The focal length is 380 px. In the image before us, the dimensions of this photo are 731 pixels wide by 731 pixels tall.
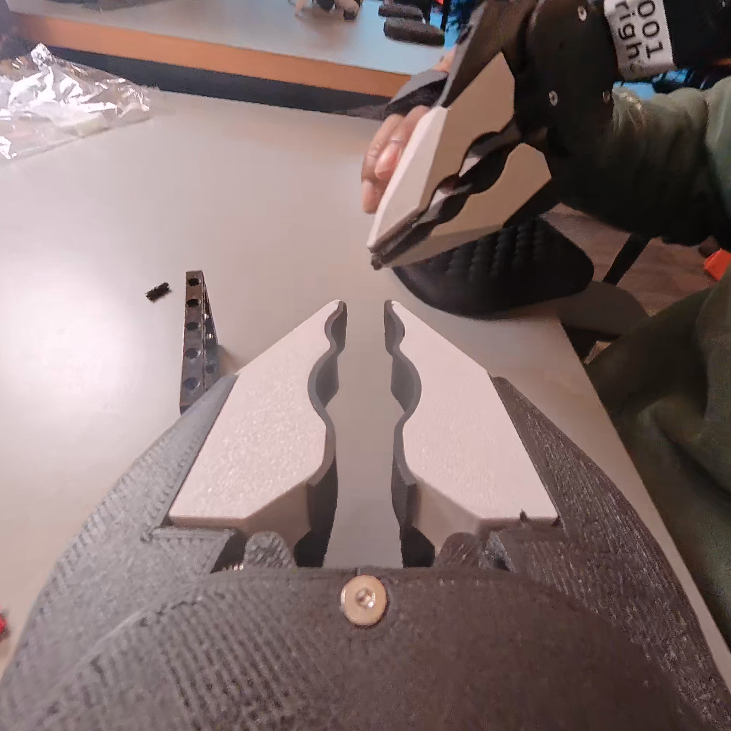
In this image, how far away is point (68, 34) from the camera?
0.487m

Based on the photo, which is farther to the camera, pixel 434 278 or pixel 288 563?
pixel 434 278

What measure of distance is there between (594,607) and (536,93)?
8.09 inches

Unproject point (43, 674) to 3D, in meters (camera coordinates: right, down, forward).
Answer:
(-0.039, 0.038, 0.050)

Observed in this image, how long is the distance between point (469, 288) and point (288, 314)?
0.439ft

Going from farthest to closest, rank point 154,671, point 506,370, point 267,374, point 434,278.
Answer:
1. point 434,278
2. point 506,370
3. point 267,374
4. point 154,671

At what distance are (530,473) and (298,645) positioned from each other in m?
0.048

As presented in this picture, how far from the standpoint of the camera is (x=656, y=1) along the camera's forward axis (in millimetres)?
148

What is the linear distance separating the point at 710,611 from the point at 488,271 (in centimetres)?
22.7

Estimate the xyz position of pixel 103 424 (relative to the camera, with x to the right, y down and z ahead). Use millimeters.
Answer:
(-131, 28, 194)

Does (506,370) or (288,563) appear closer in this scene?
(288,563)

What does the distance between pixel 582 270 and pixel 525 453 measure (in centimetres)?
30.1

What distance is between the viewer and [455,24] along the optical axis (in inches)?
160.56

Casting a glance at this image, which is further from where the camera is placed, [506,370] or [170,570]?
[506,370]

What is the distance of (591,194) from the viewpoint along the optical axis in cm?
28.0

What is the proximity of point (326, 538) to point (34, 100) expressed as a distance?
547 millimetres

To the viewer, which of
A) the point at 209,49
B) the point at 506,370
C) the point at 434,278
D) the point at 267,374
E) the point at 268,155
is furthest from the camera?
the point at 209,49

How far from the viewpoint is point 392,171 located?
176 mm

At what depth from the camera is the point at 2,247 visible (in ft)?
0.882

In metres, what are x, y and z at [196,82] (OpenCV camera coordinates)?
(-0.253, -0.426, 0.540)

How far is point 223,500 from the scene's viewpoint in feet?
0.224

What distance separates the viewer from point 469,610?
0.169 feet

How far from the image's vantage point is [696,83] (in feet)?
5.718
